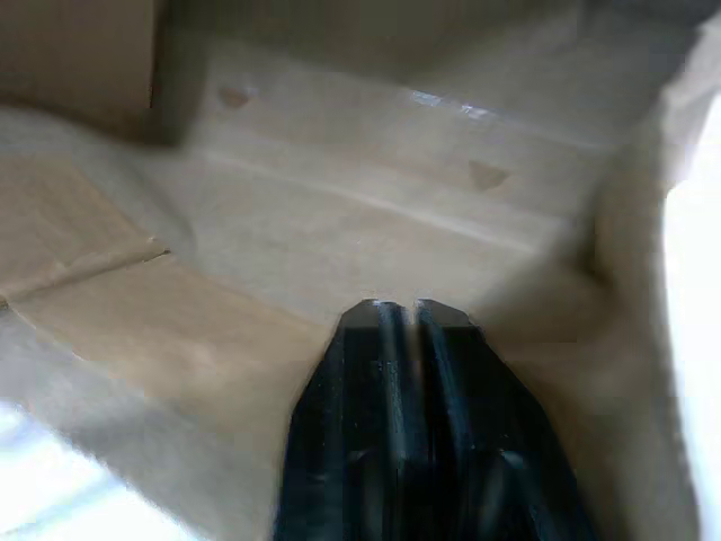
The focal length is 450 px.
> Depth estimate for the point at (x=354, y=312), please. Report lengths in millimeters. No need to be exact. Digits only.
80
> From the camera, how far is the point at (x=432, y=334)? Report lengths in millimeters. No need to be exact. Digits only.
76
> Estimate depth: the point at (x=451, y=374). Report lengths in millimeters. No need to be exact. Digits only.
66
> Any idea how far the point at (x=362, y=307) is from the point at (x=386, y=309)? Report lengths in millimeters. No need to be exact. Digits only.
5
